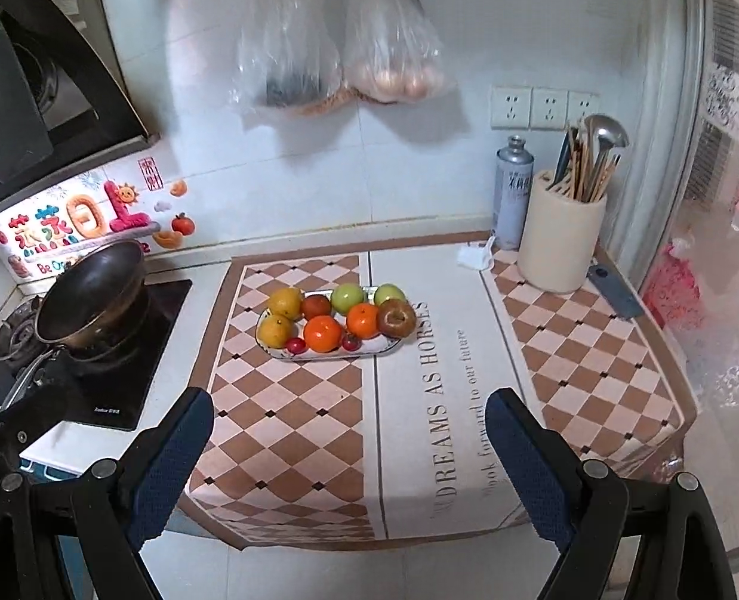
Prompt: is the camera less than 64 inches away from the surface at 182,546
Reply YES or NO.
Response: YES

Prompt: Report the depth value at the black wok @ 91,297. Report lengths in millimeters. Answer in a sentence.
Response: The estimated depth of the black wok @ 91,297 from the camera is 697 millimeters.

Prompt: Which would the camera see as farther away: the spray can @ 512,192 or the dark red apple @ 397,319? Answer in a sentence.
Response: Of the spray can @ 512,192 and the dark red apple @ 397,319, the one sitting further away is the spray can.

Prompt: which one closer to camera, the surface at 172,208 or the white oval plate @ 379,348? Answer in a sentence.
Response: Of the surface at 172,208 and the white oval plate @ 379,348, the lower depth value goes to the white oval plate @ 379,348.

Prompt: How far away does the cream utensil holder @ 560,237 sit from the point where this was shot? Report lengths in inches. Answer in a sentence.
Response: The cream utensil holder @ 560,237 has a depth from the camera of 23.5 inches.

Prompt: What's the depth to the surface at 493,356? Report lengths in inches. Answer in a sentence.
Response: The camera is separated from the surface at 493,356 by 23.5 inches.

